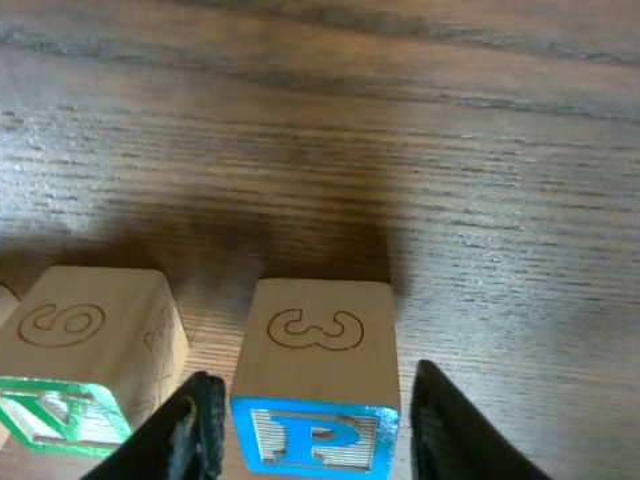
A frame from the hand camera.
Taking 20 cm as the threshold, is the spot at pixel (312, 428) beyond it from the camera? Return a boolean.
false

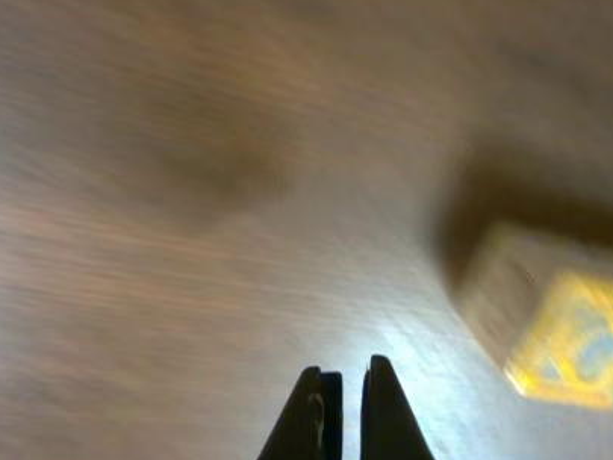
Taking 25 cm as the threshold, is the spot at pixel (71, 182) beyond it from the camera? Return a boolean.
false

